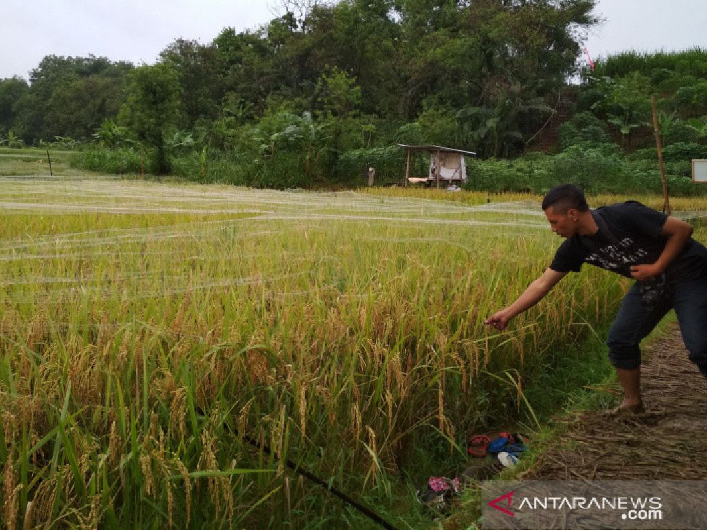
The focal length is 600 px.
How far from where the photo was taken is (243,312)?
2.29 metres

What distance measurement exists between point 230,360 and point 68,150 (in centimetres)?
2053

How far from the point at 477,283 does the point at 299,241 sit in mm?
1146

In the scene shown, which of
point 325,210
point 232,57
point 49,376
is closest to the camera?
point 49,376

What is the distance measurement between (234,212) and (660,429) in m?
3.66

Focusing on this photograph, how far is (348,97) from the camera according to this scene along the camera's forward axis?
17.2m

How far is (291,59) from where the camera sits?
20841mm

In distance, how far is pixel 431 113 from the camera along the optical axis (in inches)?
672

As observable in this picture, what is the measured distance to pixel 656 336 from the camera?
11.3 ft

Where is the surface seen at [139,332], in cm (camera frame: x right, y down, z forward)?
(-71, 22, 201)

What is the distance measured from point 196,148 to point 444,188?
7623 mm

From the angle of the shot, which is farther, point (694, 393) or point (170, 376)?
point (694, 393)

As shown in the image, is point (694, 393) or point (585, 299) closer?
point (694, 393)

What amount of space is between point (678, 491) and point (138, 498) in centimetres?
144

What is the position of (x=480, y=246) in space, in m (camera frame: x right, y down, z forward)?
(0.83, -0.12, 3.94)

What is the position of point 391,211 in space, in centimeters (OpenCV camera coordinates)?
(34, -48, 540)

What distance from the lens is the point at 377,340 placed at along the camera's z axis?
7.26 feet

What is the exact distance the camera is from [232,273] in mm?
2939

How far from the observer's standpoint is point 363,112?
2092 cm

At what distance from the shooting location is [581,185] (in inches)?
439

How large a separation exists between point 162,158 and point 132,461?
43.9ft

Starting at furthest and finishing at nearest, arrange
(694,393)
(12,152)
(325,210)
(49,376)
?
(12,152) → (325,210) → (694,393) → (49,376)

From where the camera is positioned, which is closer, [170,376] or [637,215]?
[170,376]
